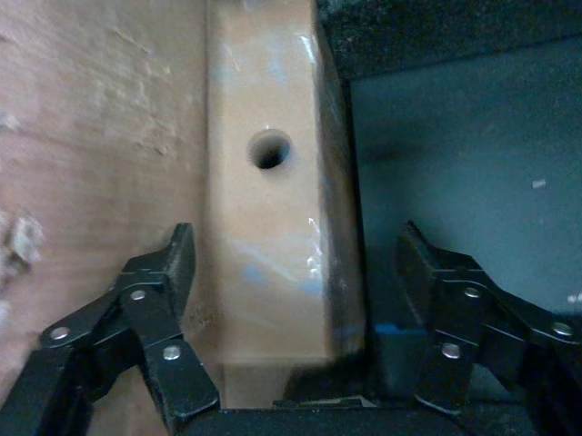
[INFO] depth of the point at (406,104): 11.0 inches
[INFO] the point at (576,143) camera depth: 10.0 inches
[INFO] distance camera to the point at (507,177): 10.3 inches
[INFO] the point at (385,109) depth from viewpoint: 11.1 inches
